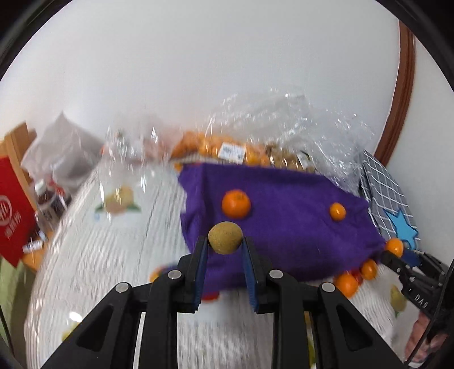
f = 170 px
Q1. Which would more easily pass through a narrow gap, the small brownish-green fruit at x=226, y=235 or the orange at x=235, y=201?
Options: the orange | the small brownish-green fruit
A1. the small brownish-green fruit

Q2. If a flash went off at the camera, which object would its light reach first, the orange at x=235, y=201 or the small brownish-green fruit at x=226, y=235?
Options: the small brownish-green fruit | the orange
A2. the small brownish-green fruit

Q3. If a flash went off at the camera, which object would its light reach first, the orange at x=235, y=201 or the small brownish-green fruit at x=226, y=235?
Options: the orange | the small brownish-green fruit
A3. the small brownish-green fruit

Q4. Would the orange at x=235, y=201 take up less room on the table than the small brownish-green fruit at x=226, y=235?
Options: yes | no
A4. no

